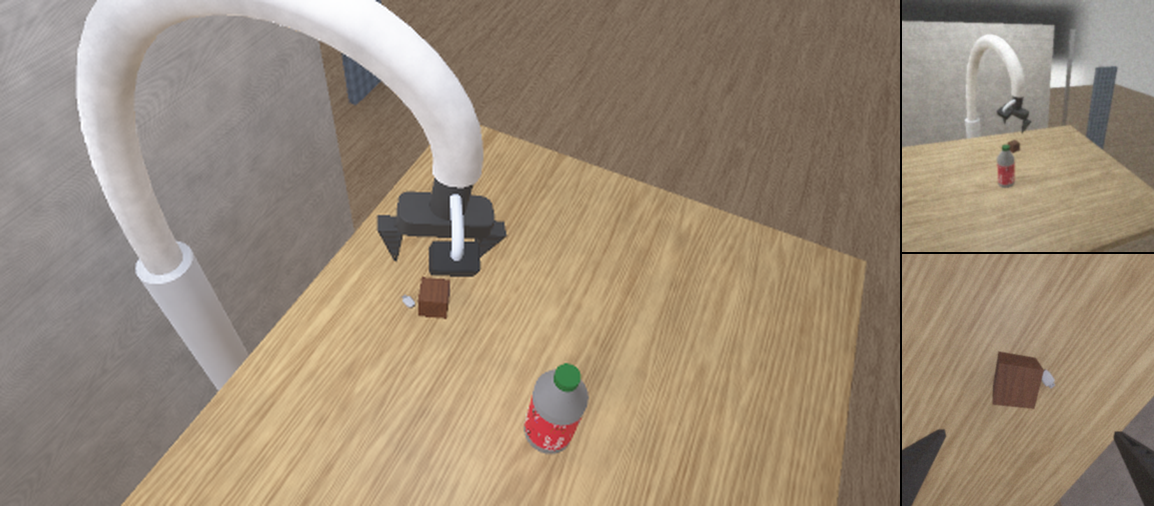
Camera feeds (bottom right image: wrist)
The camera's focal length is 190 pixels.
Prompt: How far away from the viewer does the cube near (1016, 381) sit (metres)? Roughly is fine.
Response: Its depth is about 0.19 m.

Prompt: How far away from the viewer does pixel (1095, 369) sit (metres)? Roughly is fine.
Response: Around 0.25 m.

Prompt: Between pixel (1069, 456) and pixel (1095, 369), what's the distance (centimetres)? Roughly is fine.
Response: Estimated: 15 cm.

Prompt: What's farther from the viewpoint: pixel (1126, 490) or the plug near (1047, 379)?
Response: Pixel (1126, 490).

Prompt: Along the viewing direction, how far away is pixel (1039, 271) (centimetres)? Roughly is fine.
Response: It's 19 cm away.

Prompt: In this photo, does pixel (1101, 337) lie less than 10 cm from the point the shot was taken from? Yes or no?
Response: No.

